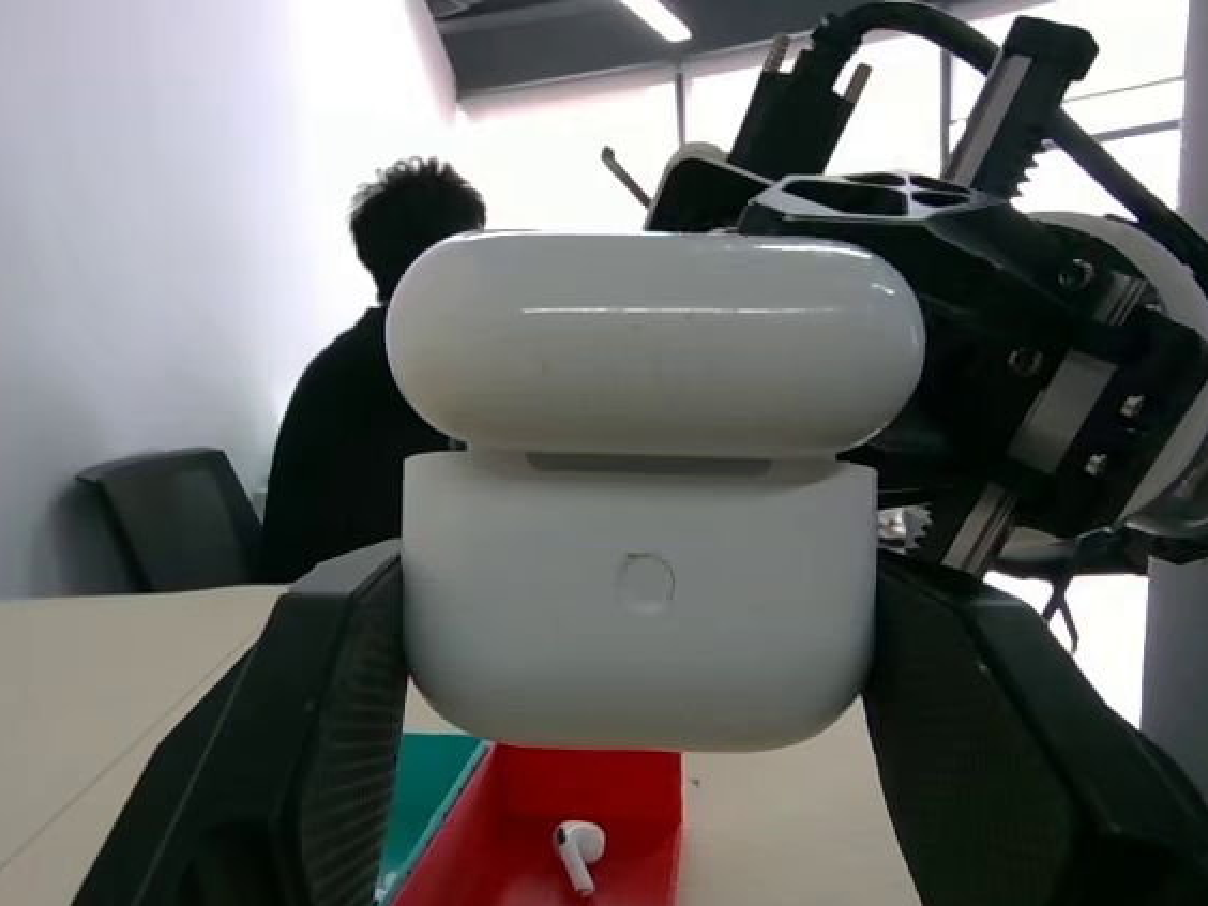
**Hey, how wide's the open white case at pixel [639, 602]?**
4.9 cm

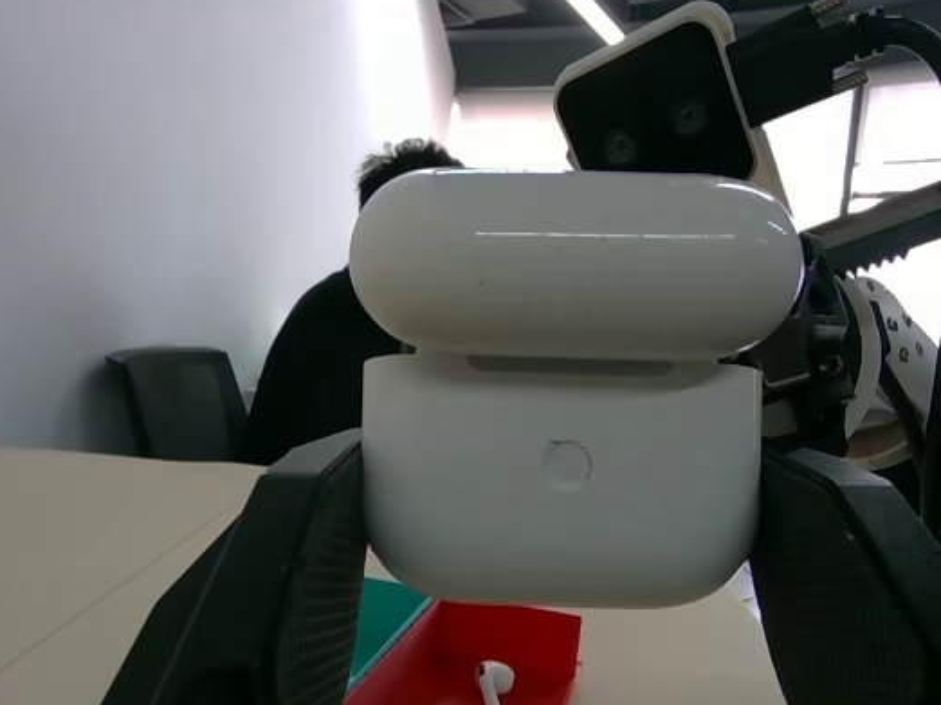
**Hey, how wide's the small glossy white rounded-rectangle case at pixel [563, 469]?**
5.0 cm

